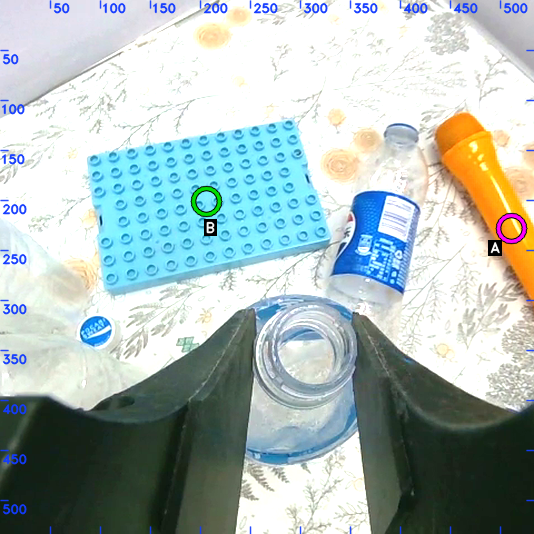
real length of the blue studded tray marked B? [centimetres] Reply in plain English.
Taking its longest dimension, the blue studded tray marked B measures about 18.8 cm.
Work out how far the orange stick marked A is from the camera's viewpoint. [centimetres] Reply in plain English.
Along the camera's viewing axis, the orange stick marked A is 38.4 cm out.
